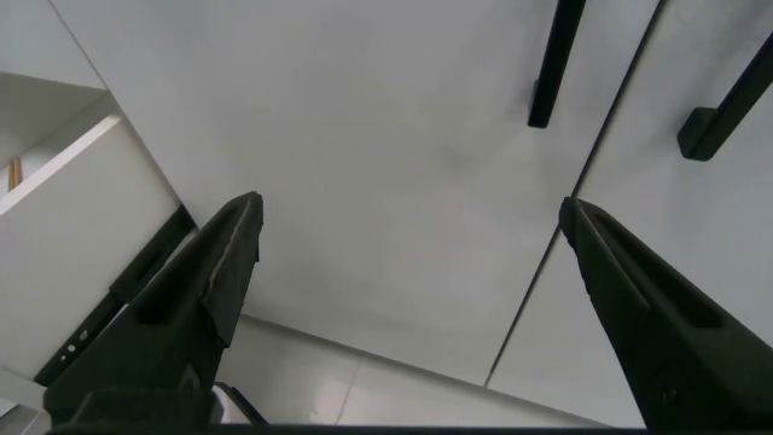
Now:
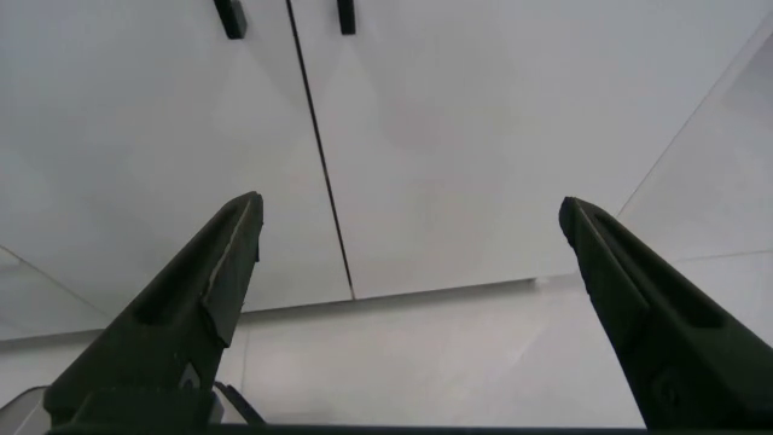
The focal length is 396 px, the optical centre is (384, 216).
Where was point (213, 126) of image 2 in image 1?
[441, 191]
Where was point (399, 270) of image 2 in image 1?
[553, 379]
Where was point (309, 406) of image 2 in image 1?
out of view
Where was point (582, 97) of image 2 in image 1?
out of view
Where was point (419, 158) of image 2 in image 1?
hidden
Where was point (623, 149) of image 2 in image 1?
out of view
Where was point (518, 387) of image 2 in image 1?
out of view
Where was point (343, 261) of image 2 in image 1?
[496, 349]
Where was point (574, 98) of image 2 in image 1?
out of view
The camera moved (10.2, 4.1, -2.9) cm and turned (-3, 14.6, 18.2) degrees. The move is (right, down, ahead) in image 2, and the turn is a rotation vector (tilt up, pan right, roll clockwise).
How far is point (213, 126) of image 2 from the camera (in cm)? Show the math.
In image 1: (441, 191)
Lens distortion: small
Corrected for the turn = (441, 191) rotated by (3, -14.6, -18.2) degrees = (327, 170)
Parallax in x = 327 − 213 = 114 px
Pixels from centre = 327 − 384 = -57 px
Depth = (focal length × move right − pixels from centre × move ahead) ÷ parallax = (396 × 10.2 − (-57) × (-2.9)) ÷ 114 = (4039.2 − 165.3) ÷ 114 = 3873.9 ÷ 114 = 34.0 cm
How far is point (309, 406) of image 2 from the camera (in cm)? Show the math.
In image 1: out of view, so can't triangulate
Depth ≈ 58.7 cm
